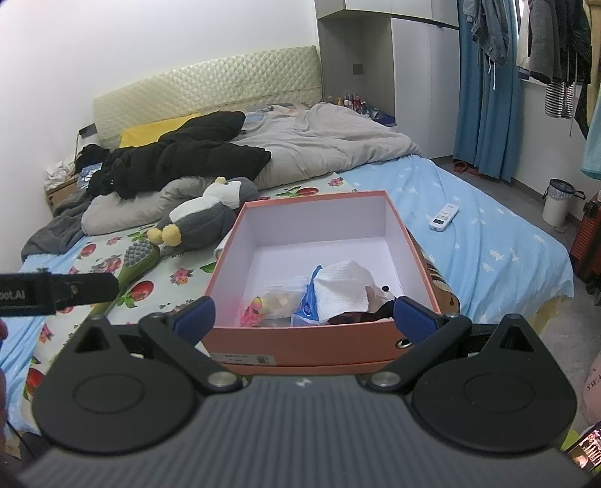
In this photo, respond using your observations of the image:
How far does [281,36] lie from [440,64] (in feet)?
4.176

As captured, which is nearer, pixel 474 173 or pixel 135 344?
pixel 135 344

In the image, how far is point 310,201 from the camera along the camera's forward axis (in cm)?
57.3

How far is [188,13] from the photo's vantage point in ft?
4.795

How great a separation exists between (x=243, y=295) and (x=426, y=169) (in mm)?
748

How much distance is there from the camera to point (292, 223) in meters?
0.602

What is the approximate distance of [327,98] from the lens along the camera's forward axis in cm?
207.2

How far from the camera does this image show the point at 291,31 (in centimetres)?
176.6

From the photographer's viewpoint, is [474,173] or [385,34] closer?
[385,34]

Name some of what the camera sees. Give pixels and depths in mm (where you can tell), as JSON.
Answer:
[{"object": "white cloth", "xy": [344, 291], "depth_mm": 381}, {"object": "blue packet", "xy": [308, 304], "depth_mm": 396}, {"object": "white remote", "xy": [443, 217], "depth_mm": 630}, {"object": "green massage brush", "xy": [138, 258], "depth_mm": 588}, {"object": "clear bag", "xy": [280, 303]}, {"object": "open pink box", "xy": [300, 342], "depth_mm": 304}]

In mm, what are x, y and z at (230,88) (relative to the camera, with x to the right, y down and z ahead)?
(-553, -1084, 1813)

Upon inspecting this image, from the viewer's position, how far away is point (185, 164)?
2.630ft

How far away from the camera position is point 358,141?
39.35 inches

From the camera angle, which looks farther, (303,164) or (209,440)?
(303,164)

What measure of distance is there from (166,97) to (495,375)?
2.230 meters

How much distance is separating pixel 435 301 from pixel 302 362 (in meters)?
0.180

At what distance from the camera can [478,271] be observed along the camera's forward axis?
0.462 meters

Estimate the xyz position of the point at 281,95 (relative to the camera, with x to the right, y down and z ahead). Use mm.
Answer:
(-174, -1057, 1937)
